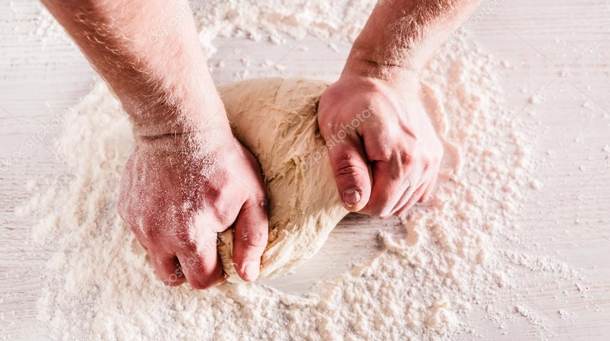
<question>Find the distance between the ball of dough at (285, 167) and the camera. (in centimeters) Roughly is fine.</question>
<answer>It's 70 cm away.</answer>
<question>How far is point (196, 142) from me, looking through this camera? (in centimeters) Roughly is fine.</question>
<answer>63 cm from the camera.</answer>
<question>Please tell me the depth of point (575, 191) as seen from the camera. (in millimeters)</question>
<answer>Point (575, 191) sits about 819 mm away.</answer>
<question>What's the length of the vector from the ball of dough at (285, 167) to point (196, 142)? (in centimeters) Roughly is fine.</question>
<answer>The distance is about 11 cm.</answer>
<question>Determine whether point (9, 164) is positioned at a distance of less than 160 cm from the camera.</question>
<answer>Yep.</answer>
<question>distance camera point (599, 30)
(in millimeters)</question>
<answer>It's 890 mm away.</answer>
